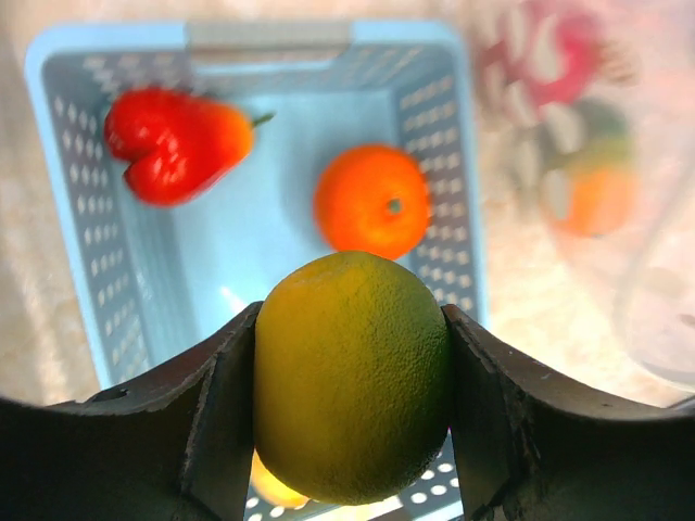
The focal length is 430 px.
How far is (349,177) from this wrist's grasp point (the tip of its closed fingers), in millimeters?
120

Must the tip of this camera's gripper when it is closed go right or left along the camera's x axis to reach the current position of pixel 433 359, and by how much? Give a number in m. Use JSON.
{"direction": "right", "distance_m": 0.020}

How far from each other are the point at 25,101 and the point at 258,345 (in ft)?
0.75

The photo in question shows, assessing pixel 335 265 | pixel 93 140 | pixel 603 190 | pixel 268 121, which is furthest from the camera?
pixel 603 190

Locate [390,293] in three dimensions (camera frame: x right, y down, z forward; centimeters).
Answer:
(1.0, 0.9, 11.4)

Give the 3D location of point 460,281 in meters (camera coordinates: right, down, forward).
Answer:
(0.069, 0.013, 0.273)

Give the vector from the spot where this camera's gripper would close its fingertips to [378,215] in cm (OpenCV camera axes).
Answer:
(1.4, -4.6, 9.9)

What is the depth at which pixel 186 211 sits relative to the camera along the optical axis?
26.7 centimetres

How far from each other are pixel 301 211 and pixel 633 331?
1.126 ft

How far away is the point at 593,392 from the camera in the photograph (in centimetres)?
7.6

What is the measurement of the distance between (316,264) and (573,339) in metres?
0.34

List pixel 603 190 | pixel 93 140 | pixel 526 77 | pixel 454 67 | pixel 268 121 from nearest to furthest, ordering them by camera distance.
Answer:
pixel 93 140
pixel 454 67
pixel 268 121
pixel 526 77
pixel 603 190

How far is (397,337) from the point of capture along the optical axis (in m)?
0.11

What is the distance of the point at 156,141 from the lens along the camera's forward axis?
0.686 ft

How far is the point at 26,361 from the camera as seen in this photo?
0.25m

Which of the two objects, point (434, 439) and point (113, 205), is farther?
point (113, 205)

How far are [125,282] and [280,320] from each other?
0.17 m

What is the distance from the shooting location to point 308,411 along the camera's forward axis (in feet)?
0.33

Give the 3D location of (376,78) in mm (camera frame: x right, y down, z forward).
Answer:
(15, -120, 277)

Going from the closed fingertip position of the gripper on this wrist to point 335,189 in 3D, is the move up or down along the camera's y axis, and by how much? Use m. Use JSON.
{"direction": "up", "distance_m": 0.061}

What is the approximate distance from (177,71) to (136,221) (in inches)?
3.74

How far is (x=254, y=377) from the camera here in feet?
0.38

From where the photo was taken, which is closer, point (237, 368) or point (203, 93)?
point (237, 368)

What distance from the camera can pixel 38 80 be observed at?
169mm

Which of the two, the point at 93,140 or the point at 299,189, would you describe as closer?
the point at 93,140

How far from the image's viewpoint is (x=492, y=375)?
0.296 ft

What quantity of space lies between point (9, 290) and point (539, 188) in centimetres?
37.9
